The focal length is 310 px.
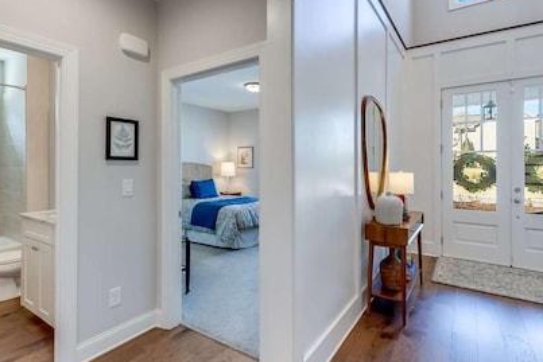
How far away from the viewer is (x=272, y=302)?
1666 mm

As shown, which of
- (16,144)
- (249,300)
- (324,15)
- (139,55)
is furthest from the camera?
(16,144)

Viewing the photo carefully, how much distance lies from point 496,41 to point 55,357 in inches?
204

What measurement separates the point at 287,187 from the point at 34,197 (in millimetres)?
2849

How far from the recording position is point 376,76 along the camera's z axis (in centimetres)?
294

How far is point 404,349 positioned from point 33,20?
3.05 metres

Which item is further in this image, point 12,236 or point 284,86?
point 12,236

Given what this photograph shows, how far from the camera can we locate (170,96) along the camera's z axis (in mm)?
2297

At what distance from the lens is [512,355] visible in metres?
2.08

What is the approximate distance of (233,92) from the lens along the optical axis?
5644mm

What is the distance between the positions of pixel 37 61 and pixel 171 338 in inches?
115

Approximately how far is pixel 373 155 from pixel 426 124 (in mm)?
1791

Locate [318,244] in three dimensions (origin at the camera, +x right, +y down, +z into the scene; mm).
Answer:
(276, 368, 1873)

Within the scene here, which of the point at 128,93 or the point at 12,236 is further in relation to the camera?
the point at 12,236

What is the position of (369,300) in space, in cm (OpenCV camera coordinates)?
(81, 98, 264)

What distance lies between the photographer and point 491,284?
3218 mm

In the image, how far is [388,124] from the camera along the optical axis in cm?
342

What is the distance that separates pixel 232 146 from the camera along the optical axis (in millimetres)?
7355

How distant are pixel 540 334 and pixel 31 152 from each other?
15.0 feet

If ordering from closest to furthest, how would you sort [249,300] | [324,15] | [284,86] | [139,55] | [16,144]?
[284,86] → [324,15] → [139,55] → [249,300] → [16,144]

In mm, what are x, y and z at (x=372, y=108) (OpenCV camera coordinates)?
(910, -671, 2796)

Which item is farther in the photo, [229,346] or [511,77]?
[511,77]

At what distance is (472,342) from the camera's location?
2.23 metres
